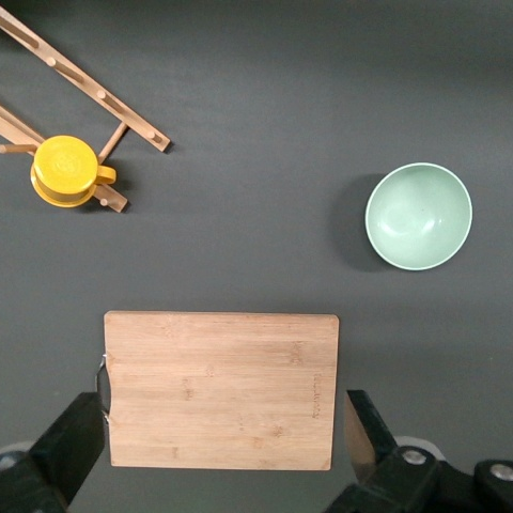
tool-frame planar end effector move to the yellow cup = Left 0.196m; up 0.133m
